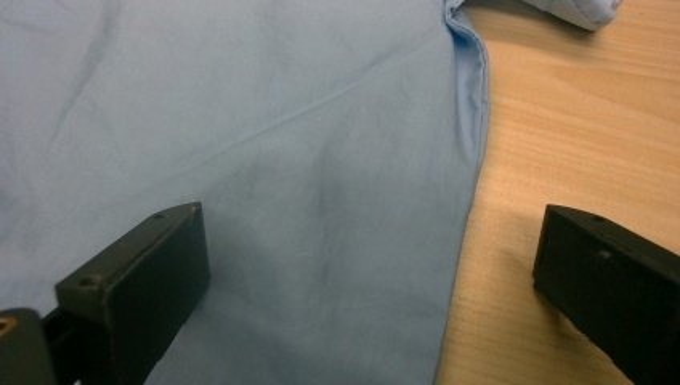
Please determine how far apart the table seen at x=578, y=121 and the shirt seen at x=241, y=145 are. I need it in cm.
11.8
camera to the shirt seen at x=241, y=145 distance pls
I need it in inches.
4.6
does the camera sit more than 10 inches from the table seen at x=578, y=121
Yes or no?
no
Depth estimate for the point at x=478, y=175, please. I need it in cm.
11.1
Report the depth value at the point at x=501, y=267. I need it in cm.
9.9
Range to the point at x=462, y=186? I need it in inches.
4.2
